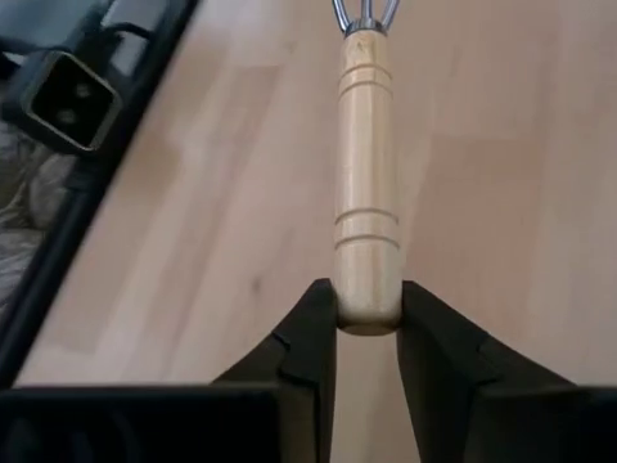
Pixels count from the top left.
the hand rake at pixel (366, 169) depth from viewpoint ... 10.7 cm
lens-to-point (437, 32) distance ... 20.8 cm
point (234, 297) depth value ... 19.2 cm
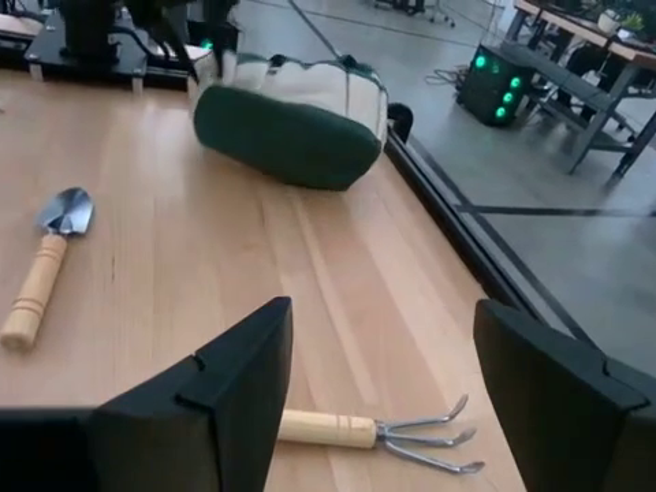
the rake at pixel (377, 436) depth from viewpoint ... 26.9 cm
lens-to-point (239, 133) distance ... 44.7 cm
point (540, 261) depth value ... 215.6 cm
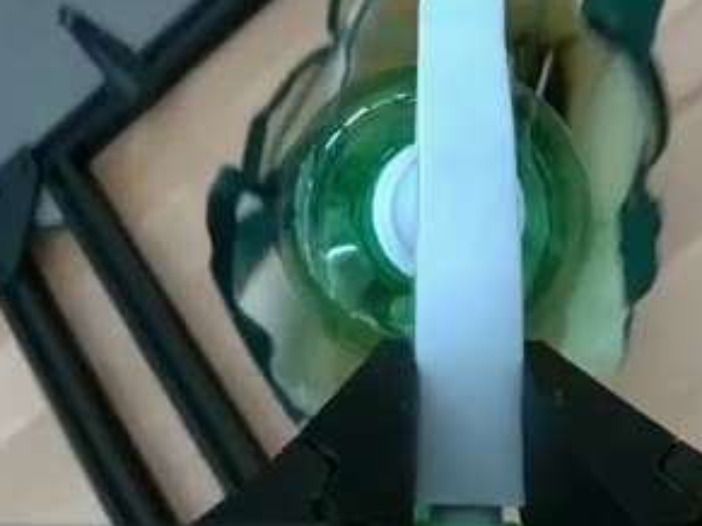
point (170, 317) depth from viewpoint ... 39.3 cm
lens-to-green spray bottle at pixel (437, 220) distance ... 10.1 cm
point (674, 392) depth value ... 32.4 cm
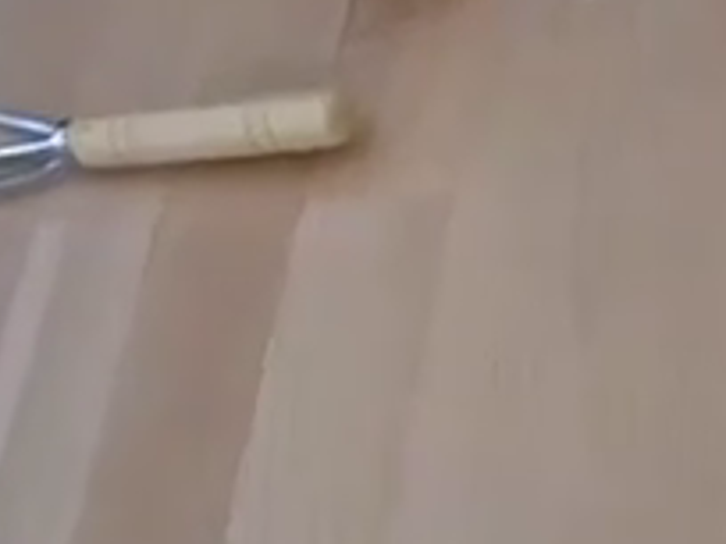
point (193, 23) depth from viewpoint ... 40.5 cm
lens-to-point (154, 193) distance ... 38.1 cm
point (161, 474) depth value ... 33.3 cm
